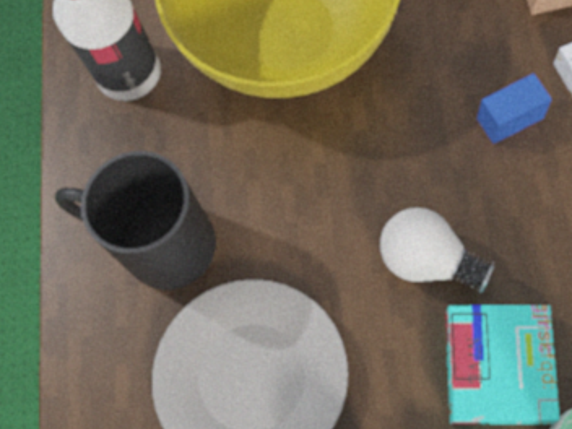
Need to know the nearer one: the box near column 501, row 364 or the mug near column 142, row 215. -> the box
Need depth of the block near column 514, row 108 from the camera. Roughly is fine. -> approx. 0.63 m
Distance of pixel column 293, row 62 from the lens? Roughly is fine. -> approx. 0.70 m
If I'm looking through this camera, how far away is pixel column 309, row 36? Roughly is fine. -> approx. 0.70 m
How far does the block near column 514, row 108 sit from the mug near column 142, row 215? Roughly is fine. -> approx. 0.31 m
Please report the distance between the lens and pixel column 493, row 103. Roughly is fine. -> approx. 0.63 m
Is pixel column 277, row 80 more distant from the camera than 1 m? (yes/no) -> no
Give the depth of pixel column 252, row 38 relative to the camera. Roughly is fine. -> approx. 0.71 m
